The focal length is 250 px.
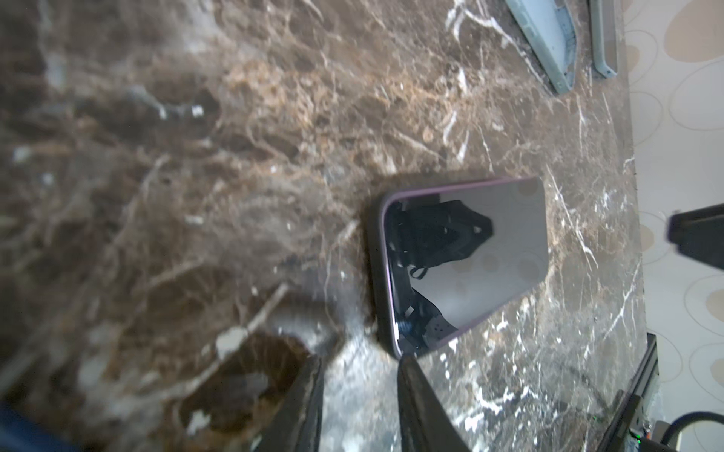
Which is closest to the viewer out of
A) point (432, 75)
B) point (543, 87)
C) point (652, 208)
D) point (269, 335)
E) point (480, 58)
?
point (269, 335)

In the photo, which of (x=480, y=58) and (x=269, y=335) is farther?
(x=480, y=58)

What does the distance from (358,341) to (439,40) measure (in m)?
0.165

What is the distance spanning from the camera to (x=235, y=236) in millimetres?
86

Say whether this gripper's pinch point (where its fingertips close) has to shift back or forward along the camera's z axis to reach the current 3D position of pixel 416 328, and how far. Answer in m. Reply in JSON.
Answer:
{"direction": "forward", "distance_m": 0.021}

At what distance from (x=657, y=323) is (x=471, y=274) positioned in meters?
0.655

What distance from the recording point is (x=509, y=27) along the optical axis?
20.4 cm

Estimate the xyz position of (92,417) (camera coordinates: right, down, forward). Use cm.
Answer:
(-6.8, 4.6, 6.5)

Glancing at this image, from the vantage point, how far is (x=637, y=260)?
0.435 meters

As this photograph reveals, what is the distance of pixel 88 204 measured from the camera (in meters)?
0.066

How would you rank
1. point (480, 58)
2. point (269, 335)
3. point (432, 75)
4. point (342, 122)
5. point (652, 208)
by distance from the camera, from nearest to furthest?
point (269, 335) < point (342, 122) < point (432, 75) < point (480, 58) < point (652, 208)

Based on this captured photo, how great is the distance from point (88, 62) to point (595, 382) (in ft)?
1.499

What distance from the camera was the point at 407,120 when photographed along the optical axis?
134 mm

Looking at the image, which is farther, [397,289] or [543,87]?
[543,87]

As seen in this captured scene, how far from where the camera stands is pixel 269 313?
91 mm

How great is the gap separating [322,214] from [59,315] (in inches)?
3.01

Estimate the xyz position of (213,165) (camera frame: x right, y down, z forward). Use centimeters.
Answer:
(-4.8, -1.8, 8.3)

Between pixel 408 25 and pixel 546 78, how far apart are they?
19.0 cm

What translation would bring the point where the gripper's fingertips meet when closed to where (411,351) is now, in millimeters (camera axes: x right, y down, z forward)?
(25, 2, 19)

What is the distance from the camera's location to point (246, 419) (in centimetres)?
8.5

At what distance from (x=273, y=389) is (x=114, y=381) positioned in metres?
0.045

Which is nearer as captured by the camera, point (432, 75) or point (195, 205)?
point (195, 205)

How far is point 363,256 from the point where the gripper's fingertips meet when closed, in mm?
43

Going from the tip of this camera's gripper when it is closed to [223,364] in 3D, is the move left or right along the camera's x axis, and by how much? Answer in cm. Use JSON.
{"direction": "left", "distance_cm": 4.3}

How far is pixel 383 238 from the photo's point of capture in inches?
4.17

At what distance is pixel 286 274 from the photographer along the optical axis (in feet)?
0.311

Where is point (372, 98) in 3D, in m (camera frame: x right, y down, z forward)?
(0.006, -0.057, 0.121)
